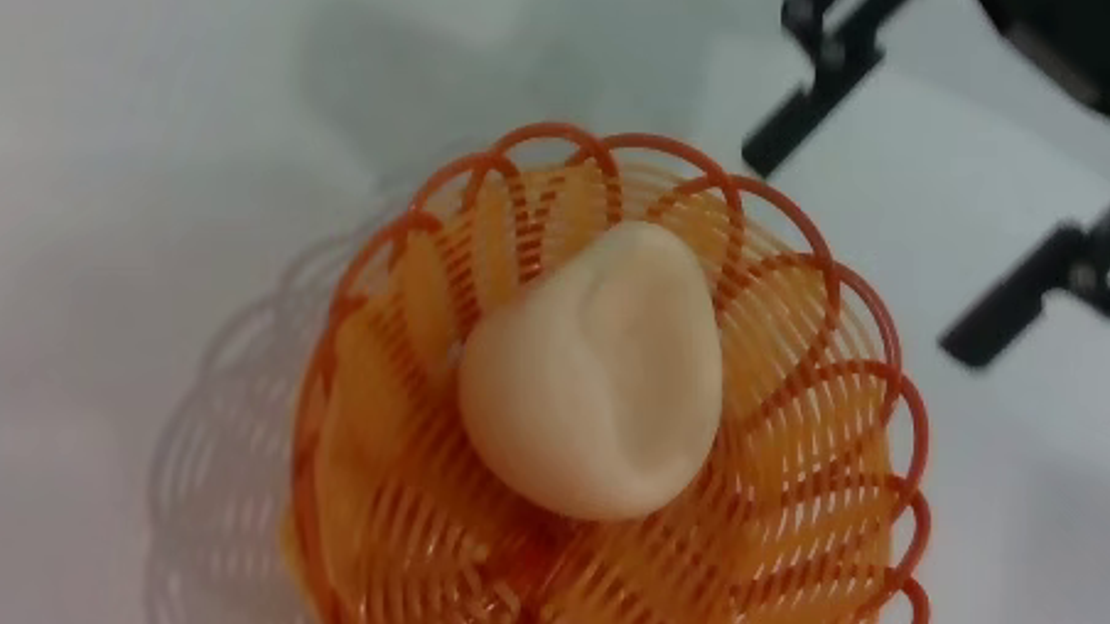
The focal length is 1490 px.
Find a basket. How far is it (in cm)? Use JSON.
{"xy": [811, 578], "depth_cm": 32.8}
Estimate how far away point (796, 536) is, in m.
0.34
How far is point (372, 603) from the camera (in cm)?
30.4
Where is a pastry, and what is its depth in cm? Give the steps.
Pixel: (595, 377)
Edges: (493, 470), (714, 311)
Size in pixels = sqrt((714 - 493)^2 + (470 - 311)^2) = 272 px
Real size ≈ 6.2 cm
Distance from the camera = focal length * real size / size in pixels = 1490 * 6.2 / 272 = 34.0 cm
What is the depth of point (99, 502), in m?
0.30
